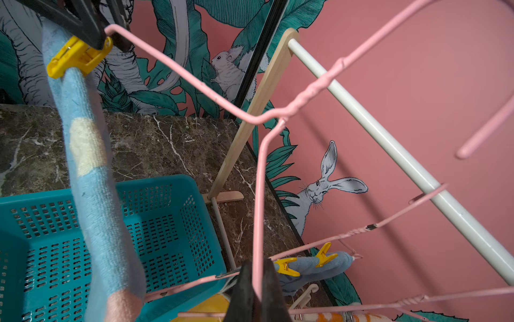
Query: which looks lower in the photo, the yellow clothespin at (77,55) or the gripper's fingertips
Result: the gripper's fingertips
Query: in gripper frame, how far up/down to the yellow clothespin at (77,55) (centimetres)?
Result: 9.8 centimetres up
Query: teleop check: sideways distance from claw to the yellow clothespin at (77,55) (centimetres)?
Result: 14.9 centimetres to the left
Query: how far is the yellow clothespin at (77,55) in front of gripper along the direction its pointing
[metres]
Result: 0.108 metres
